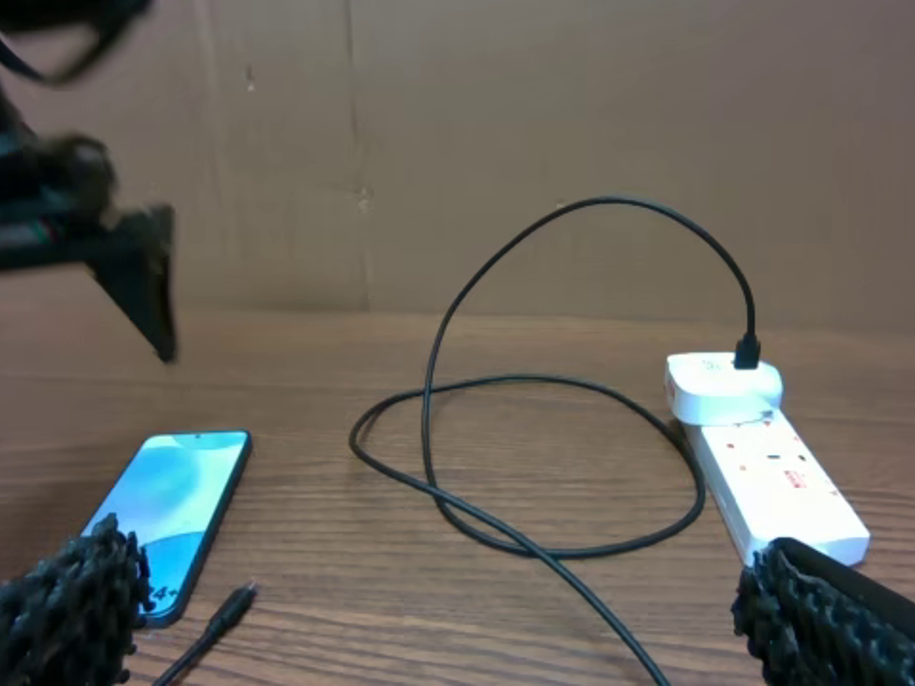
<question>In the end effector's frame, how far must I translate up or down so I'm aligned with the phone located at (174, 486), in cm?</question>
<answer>down: 16.8</answer>
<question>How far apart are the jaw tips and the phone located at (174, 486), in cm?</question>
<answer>33.9</answer>
